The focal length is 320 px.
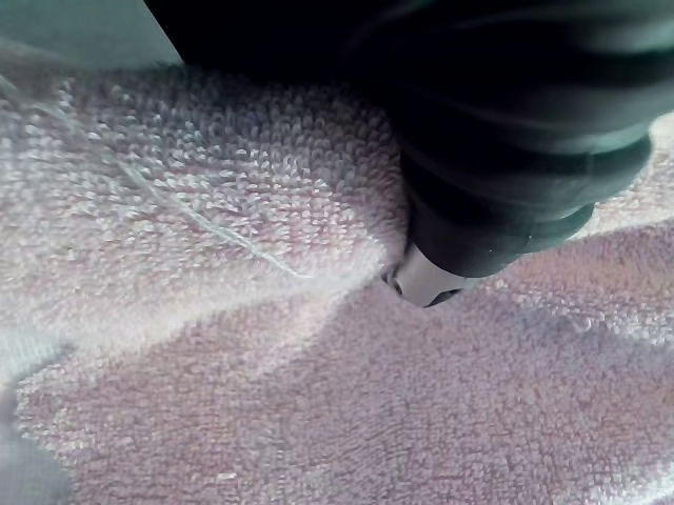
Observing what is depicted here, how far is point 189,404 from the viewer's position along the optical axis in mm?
116

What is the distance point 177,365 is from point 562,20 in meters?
0.14

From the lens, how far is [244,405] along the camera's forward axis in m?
0.12

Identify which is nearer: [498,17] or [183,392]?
[498,17]

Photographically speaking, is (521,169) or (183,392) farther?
(183,392)

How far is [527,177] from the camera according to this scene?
0.204 ft

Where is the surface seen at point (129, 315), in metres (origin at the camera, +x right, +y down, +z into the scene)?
(-0.062, 0.015, 0.091)

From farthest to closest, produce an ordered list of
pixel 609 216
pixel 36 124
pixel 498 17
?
1. pixel 609 216
2. pixel 36 124
3. pixel 498 17

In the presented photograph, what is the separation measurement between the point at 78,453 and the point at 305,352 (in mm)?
90

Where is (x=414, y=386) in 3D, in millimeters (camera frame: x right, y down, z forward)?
(26, 46, 119)

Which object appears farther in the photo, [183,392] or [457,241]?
[183,392]

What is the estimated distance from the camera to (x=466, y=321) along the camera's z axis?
0.12 metres

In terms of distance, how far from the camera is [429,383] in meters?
0.12

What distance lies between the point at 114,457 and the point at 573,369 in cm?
16.9

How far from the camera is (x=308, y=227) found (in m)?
0.07

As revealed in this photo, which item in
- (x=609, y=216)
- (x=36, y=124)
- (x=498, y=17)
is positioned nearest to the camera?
(x=498, y=17)

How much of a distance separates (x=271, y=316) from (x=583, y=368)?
114mm

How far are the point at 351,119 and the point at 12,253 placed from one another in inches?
3.44

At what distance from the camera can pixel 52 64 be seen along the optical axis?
7.0cm

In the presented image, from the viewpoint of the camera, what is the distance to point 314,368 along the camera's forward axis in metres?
0.12

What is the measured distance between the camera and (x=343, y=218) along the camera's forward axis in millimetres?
71

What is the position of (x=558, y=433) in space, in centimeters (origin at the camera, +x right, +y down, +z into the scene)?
(7.4, 5.9, 11.0)
